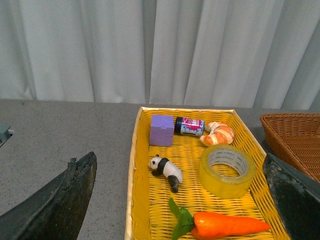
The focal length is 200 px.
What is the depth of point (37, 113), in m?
0.636
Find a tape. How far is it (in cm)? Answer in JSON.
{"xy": [226, 184], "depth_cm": 37.6}
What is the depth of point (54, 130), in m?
0.566
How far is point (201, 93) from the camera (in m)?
0.711
